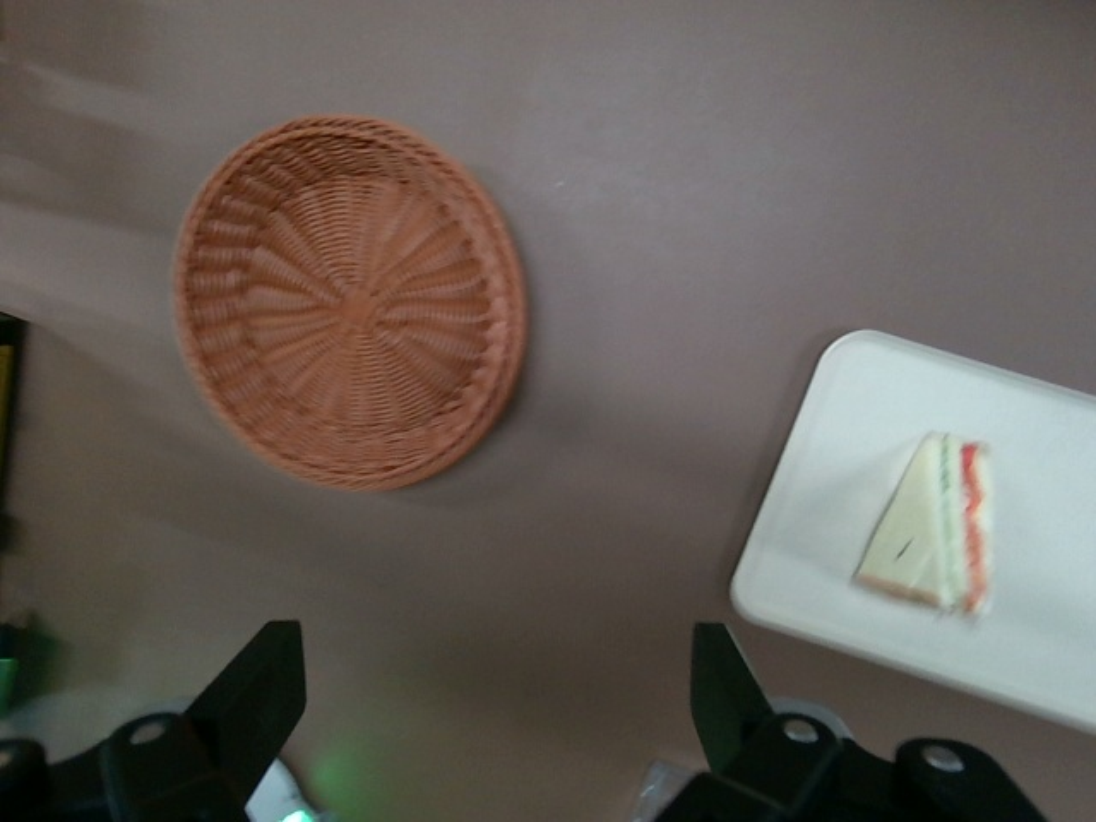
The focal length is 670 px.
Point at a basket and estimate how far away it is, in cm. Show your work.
Pixel: (351, 291)
Opposite edges: (350, 117), (350, 487)
Span in the image = 487 - 117 = 370 px
Physical span ≈ 28.9 cm
Depth = focal length · physical span / span in the image = 670 · 28.9 / 370 = 52.3 cm
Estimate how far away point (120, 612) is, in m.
0.676
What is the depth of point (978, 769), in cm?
9.3
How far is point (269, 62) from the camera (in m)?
0.543
